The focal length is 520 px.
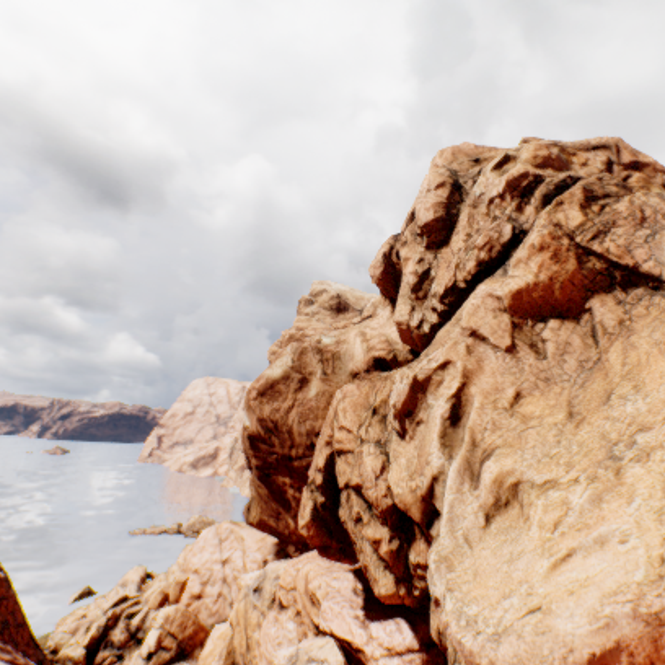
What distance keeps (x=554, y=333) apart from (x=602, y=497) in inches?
277

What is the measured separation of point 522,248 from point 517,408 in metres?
6.78

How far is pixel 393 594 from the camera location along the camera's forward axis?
20960 millimetres

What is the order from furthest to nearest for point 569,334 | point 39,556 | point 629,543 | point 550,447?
1. point 39,556
2. point 569,334
3. point 550,447
4. point 629,543

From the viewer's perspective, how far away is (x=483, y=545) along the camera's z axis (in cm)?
1507

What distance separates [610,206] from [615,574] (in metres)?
15.1

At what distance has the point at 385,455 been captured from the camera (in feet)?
70.2

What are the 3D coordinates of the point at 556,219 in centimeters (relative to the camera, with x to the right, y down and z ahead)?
(941, -472, 2046)

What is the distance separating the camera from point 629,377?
675 inches

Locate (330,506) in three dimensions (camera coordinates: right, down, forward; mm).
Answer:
(82, 7643, 24992)

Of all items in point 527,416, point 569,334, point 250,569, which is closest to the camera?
point 527,416

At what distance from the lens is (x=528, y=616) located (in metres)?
12.9

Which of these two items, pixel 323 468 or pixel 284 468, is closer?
pixel 323 468

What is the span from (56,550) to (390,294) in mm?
69565

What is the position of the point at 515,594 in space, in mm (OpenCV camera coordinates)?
(4626, 6377, 13490)

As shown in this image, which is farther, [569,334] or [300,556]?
[300,556]

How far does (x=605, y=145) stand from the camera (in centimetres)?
2818

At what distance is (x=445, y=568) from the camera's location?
48.5 ft

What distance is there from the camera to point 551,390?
1815 centimetres

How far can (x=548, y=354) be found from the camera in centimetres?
1908

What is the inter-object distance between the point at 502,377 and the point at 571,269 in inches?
212

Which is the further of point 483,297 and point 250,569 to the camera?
point 250,569

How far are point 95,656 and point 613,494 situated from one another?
45.9m
